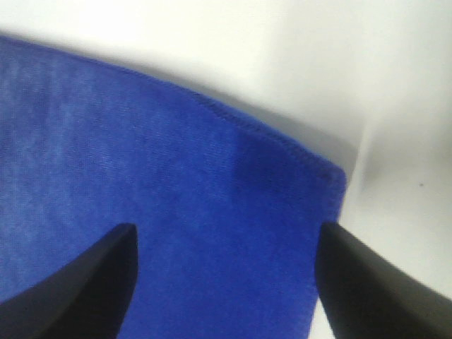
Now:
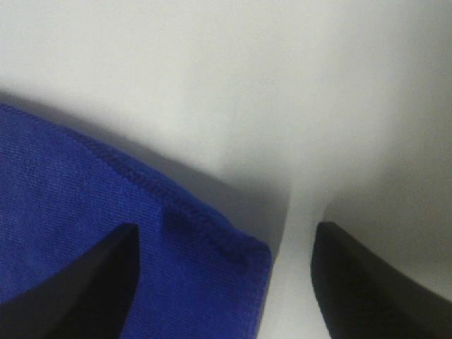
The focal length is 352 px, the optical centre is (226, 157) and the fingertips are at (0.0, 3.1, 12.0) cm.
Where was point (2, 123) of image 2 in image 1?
[112, 84]
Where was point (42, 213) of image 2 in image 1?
[148, 157]
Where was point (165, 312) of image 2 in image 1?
[250, 234]
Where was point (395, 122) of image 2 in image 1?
out of view
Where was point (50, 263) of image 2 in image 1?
[154, 197]
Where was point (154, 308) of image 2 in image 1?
[239, 232]
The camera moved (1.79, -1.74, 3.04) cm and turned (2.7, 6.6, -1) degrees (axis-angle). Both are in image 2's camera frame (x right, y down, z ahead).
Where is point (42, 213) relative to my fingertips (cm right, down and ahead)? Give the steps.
In image 1: (148, 157)
Lens distortion: small
Without the rotation = (148, 157) rotated by (-2.7, -6.6, 1) degrees = (104, 172)
Disparity in x = 104 - 42 = 62 px
Pixels from centre = 104 - 226 = -122 px
Depth = (focal length * move right - pixels from centre * move ahead) / disparity = (352 * 1.79 - (-122) * 3.04) / 62 = (630.08 - (-370.88)) / 62 = 1000.96 / 62 = 16.1 cm
Right of the camera = (x - centre x) * depth / focal length = (42 - 226) * 16.1 / 352 = -8.4 cm
Down from the camera = (y - centre y) * depth / focal length = (213 - 157) * 16.1 / 352 = 2.6 cm
Offset = (right, down, depth) - fingertips = (-8.4, 2.6, 16.1) - (0.0, 3.1, 12.0) = (-8.4, -0.5, 4.1) cm
Between the fingers? no
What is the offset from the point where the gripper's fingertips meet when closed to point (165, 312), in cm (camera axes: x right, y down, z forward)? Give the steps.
In image 1: (250, 234)
Lens distortion: small
Without the rotation = (250, 234) rotated by (-2.7, -6.6, 1) degrees = (208, 252)
Disparity in y = 252 - 312 = -60 px
Pixels from centre = 252 - 157 = 95 px
Depth = (focal length * move down - pixels from centre * move ahead) / disparity = (352 * (-1.74) - 95 * 3.04) / (-60) = (-612.48 - 288.8) / (-60) = -901.28 / (-60) = 15.0 cm
Right of the camera = (x - centre x) * depth / focal length = (165 - 226) * 15.0 / 352 = -2.6 cm
Down from the camera = (y - centre y) * depth / focal length = (312 - 157) * 15.0 / 352 = 6.6 cm
Offset = (right, down, depth) - fingertips = (-2.6, 6.6, 15.0) - (0.0, 3.1, 12.0) = (-2.6, 3.5, 3.0) cm
Between the fingers? no
